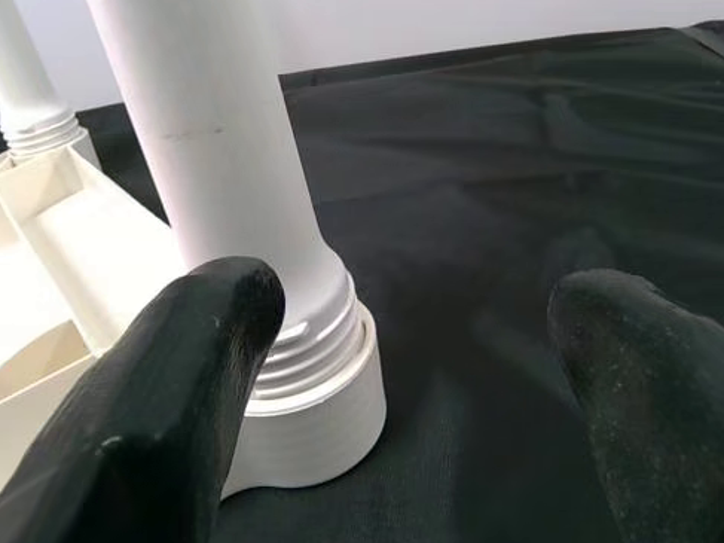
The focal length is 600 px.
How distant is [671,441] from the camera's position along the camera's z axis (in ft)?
0.221

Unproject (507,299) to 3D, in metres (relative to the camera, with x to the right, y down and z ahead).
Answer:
(0.058, 0.011, 0.239)

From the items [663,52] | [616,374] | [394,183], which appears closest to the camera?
[616,374]

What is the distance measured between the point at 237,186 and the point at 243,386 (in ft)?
0.240

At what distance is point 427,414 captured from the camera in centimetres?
19.7

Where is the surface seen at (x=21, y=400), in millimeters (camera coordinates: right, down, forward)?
(-97, 37, 175)

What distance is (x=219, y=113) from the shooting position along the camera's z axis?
0.454ft

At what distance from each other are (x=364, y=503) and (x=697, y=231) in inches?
7.37

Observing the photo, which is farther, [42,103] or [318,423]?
[42,103]

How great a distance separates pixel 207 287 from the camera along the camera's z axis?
0.081 metres

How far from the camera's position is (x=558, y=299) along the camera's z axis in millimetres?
98

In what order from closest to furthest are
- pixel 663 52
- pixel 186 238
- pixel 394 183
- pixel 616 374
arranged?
1. pixel 616 374
2. pixel 186 238
3. pixel 394 183
4. pixel 663 52

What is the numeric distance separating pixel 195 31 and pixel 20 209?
30.0cm

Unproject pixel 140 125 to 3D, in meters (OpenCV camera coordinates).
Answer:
(-0.053, -0.035, 0.144)

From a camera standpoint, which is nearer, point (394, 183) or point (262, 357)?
point (262, 357)

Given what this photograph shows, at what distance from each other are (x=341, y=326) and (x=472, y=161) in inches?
9.01

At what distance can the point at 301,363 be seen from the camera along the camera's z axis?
0.547 ft

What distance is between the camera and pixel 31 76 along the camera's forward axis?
16.49 inches

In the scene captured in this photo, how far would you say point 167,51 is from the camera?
131 mm

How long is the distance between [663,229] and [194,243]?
0.208 m

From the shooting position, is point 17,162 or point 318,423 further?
point 17,162

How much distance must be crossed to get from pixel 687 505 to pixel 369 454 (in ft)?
0.431

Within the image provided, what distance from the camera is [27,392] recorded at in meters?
0.175
